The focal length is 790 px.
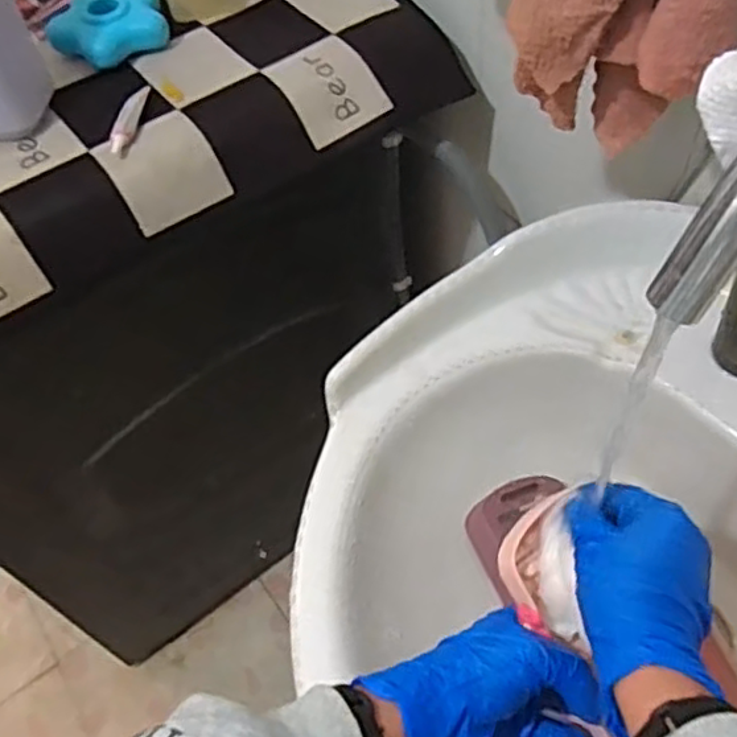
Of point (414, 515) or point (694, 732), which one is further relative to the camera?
point (414, 515)

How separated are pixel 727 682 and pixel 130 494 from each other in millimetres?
667

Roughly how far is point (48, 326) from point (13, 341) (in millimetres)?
28

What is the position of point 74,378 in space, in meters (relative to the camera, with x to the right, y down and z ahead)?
(-0.263, 0.006, 0.737)

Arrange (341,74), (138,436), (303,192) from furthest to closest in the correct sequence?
(138,436)
(303,192)
(341,74)

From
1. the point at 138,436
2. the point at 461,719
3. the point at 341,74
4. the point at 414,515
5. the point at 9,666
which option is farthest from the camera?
the point at 9,666

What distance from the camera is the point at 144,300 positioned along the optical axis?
72.1cm

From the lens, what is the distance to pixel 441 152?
740 millimetres

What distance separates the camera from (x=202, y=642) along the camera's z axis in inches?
48.43

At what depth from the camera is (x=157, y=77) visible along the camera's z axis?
685 mm

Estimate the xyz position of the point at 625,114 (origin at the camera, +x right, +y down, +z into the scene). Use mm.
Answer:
(176, -174, 514)

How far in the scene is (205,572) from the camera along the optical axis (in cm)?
112.8

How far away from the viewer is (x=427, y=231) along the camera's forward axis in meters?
0.93

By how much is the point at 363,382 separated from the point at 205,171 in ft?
0.73

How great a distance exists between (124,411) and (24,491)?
12.8 cm

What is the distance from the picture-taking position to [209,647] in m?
1.22

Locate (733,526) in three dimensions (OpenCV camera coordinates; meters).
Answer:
(0.273, 0.117, 0.581)

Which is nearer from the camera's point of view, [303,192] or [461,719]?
[461,719]

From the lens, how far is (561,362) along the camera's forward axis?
1.910 ft

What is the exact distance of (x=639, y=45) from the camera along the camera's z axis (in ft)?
1.39

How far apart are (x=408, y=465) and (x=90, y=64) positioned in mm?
448

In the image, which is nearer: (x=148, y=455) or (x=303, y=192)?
(x=303, y=192)
